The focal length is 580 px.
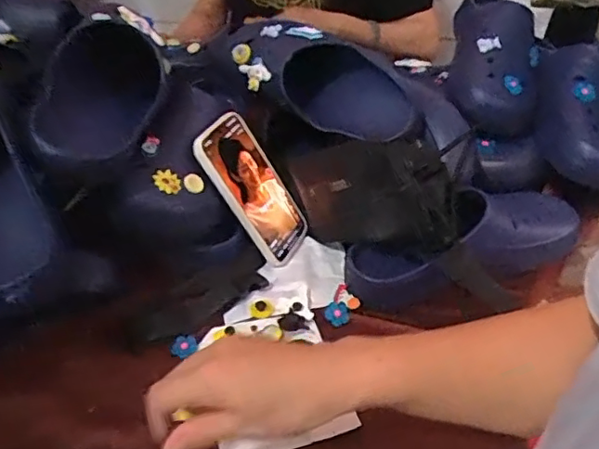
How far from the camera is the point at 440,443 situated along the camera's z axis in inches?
17.93

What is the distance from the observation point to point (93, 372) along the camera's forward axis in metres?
0.533

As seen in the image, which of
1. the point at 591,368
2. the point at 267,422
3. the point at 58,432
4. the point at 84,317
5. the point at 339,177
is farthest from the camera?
the point at 339,177

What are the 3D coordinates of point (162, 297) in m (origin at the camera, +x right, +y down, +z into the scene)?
(-0.139, 0.074, 0.589)

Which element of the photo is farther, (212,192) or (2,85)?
(212,192)

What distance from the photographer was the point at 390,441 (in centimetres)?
46.2

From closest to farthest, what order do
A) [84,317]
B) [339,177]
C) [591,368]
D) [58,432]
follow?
[591,368] < [58,432] < [84,317] < [339,177]

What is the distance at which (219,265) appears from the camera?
0.623m

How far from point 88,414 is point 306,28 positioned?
0.504 meters

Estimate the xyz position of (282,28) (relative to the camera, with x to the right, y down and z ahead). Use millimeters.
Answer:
(-21, -251, 750)

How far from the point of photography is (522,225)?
2.003ft

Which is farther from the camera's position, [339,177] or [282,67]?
[282,67]

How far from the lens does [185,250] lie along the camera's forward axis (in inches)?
23.52

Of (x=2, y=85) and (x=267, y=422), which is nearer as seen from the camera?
(x=267, y=422)

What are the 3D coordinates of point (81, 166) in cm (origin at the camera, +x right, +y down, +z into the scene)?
(-19.2, -5.1, 51.4)

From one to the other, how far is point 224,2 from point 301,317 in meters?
0.959

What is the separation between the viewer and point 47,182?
50.5 centimetres

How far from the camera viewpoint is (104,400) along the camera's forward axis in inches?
20.27

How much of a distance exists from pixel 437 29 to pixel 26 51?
2.293 ft

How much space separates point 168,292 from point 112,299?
0.184 feet

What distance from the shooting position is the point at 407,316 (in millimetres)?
586

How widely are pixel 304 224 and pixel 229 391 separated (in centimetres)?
34.9

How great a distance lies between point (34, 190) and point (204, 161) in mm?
170
